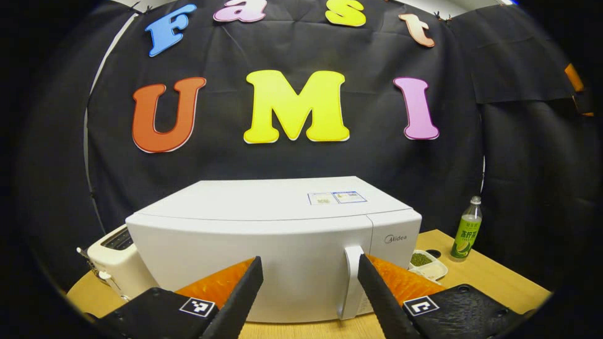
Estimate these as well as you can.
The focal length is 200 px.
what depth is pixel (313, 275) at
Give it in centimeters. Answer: 19.8 cm
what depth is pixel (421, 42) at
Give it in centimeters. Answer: 59.0 cm
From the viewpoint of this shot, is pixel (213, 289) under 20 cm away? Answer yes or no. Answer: yes
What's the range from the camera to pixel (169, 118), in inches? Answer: 20.9 in
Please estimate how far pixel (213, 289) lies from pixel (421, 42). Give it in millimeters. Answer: 1060 mm
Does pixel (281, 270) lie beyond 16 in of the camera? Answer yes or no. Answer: no
